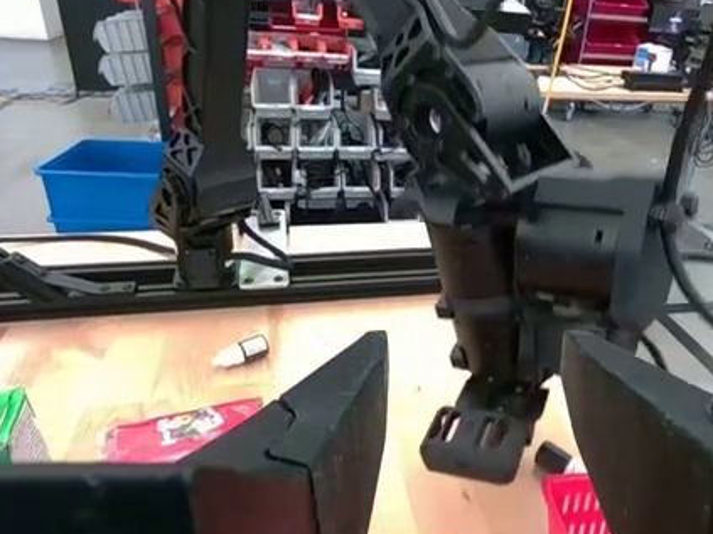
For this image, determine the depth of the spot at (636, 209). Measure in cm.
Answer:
22.9
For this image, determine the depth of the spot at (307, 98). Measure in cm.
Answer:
204.8
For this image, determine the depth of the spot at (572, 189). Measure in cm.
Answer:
25.0
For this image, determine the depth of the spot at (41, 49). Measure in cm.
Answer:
529.0
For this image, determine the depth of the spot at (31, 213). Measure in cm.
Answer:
249.3
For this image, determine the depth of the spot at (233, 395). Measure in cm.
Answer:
46.1
